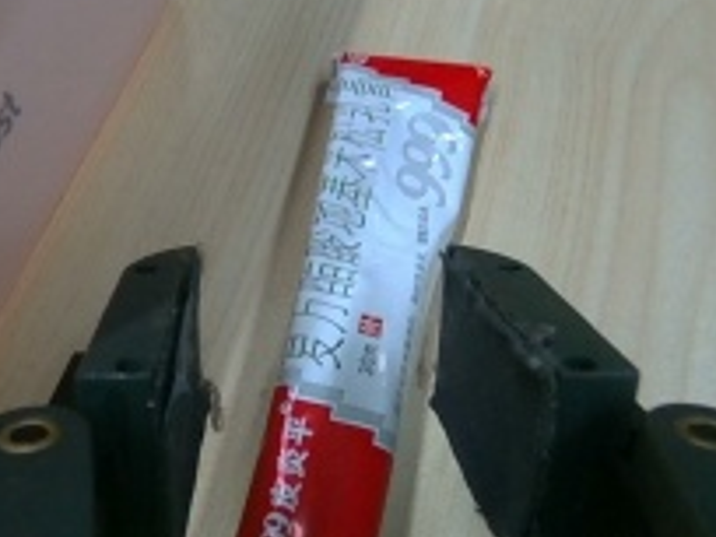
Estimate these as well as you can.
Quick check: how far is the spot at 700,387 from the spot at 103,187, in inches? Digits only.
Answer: 5
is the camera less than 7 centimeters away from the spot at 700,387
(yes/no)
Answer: No.
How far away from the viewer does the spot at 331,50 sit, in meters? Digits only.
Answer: 0.18
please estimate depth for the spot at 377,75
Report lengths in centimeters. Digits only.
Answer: 15
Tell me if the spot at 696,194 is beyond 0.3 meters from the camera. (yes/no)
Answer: No.
